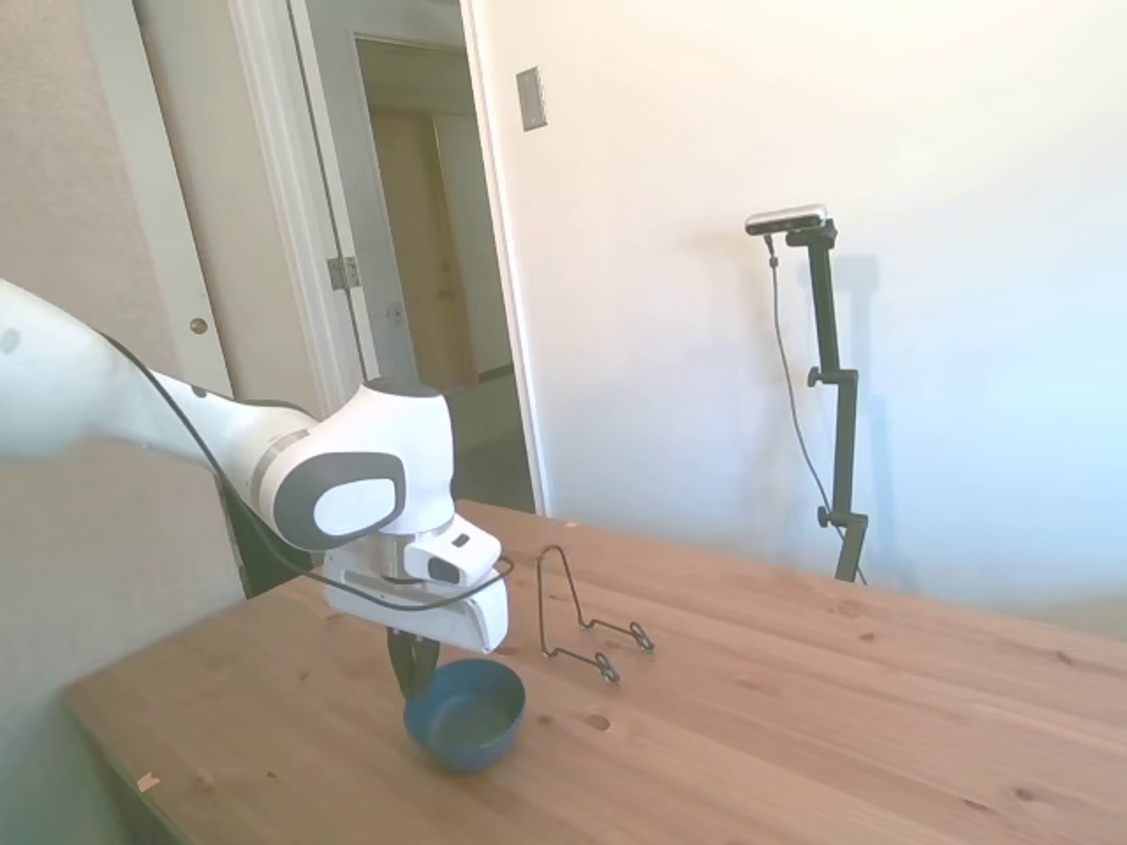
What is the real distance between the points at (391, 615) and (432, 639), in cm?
4.7
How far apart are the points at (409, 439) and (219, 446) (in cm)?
16.7
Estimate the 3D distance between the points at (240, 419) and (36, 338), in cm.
21.7
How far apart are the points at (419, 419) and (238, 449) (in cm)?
16.0
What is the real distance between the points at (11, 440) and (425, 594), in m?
0.360
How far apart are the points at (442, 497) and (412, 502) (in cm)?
3.3
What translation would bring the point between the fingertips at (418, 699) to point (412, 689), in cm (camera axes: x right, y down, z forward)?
-0.3, -1.5, -1.0
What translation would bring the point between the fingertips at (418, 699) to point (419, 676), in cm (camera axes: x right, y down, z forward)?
0.7, -3.4, -2.7
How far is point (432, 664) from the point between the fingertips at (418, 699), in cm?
5.2
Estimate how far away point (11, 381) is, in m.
0.391
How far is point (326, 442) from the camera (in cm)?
56.4
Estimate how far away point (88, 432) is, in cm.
45.6
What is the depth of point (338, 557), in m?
0.697
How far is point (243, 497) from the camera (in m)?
0.598
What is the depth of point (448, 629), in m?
0.668
